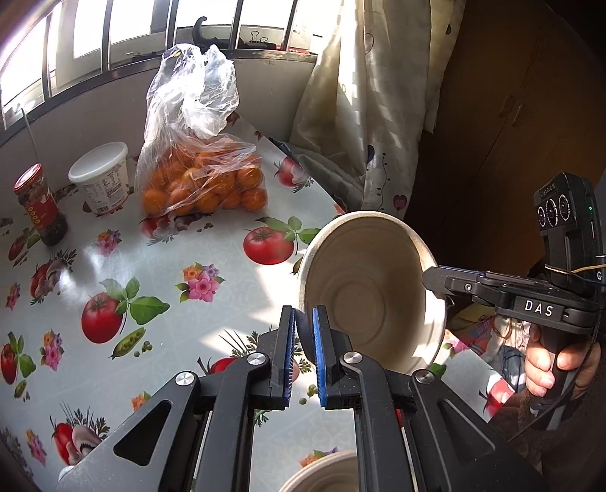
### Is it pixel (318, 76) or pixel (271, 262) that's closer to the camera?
pixel (271, 262)

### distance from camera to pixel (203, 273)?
about 26.7 cm

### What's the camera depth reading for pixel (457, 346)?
about 25.5 cm

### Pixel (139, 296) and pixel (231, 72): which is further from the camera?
pixel (139, 296)

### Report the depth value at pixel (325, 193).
about 37.1 cm

